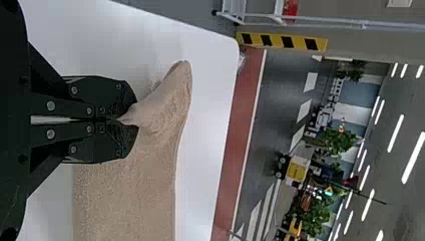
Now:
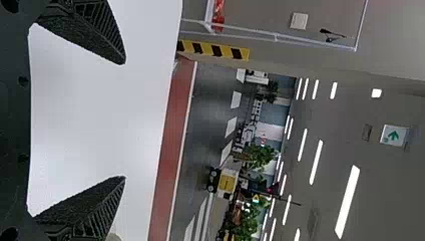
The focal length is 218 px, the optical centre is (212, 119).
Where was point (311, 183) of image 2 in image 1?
[403, 182]
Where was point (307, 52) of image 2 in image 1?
[409, 38]
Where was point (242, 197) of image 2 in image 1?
[313, 183]
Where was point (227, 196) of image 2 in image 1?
[295, 184]
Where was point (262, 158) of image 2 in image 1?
[339, 144]
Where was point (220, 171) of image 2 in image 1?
[289, 158]
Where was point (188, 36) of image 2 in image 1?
[256, 28]
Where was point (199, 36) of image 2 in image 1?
[269, 27]
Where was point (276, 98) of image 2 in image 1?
[362, 76]
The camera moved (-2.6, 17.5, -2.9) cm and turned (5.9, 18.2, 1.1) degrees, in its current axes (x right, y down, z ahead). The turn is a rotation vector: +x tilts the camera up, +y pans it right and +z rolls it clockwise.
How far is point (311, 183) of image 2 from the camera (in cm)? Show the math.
Match in image 1: (403, 182)
Lens distortion: small
Corrected for the turn = (403, 182) rotated by (-5.9, -18.2, -1.1) degrees = (309, 190)
Parallax in y = 190 − 183 = 7 px, too small to triangulate
Depth ≈ 598.3 cm
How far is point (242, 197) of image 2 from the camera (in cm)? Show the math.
Match in image 1: (313, 183)
Lens distortion: small
Corrected for the turn = (313, 183) rotated by (-5.9, -18.2, -1.1) degrees = (241, 200)
Parallax in y = 200 − 197 = 3 px, too small to triangulate
Depth ≈ 1330.4 cm
